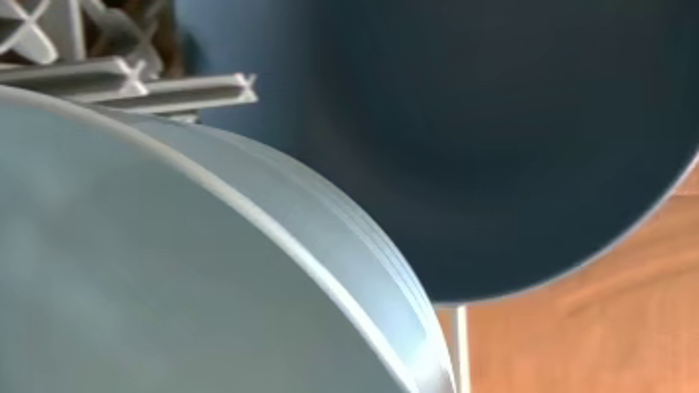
Input: What's the extra depth of pixel (330, 121) beyond pixel (563, 241)?
A: 47 mm B: 77 mm
Output: B: 77 mm
Input: What's the extra depth of pixel (504, 66) beyond pixel (672, 34)?
A: 55 mm B: 117 mm C: 26 mm D: 250 mm
Output: A: 55 mm
Input: Length of the straight line joining pixel (518, 257) and pixel (672, 34)?
A: 80 mm B: 201 mm C: 127 mm D: 50 mm
Output: A: 80 mm
